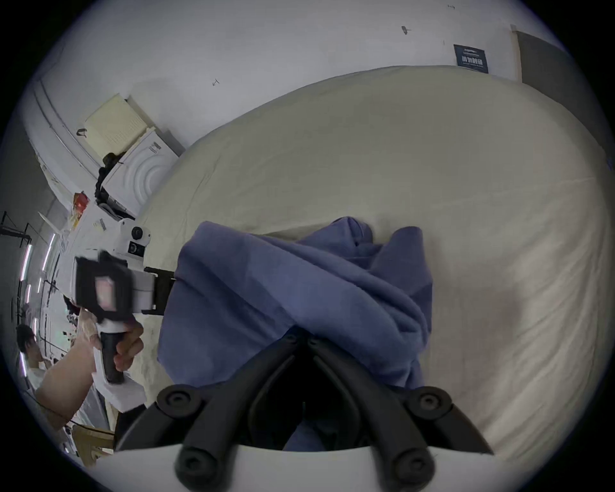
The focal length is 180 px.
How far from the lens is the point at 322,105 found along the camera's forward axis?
0.333 m

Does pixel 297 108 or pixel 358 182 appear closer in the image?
pixel 358 182

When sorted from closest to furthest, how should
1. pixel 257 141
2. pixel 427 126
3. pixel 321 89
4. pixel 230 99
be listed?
pixel 427 126
pixel 257 141
pixel 321 89
pixel 230 99

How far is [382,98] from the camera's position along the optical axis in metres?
0.259

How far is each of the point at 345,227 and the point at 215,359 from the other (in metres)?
0.143

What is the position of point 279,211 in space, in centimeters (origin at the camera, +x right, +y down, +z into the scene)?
(-3.0, -3.7, 19.0)

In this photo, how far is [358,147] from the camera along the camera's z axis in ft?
0.638

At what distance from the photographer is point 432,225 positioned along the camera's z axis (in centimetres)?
11.8

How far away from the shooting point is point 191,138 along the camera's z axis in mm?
1019

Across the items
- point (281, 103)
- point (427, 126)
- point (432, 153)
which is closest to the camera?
point (432, 153)

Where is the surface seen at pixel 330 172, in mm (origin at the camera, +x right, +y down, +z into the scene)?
(25, -82, 190)

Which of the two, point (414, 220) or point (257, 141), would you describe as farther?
point (257, 141)

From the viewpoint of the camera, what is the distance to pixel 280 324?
110 mm

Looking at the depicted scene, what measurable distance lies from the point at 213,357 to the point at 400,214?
0.599 feet

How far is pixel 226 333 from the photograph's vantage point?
0.115 metres

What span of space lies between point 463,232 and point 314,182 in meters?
0.152

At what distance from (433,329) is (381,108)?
1.072 ft

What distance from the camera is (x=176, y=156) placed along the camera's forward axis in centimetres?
103.5

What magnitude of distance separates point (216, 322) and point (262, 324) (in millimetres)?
40

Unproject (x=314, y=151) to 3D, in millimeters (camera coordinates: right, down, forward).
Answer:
(10, -130, 226)

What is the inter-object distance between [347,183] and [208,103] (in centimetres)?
119.8

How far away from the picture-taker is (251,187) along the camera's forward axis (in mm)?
241

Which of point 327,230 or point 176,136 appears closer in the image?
point 327,230
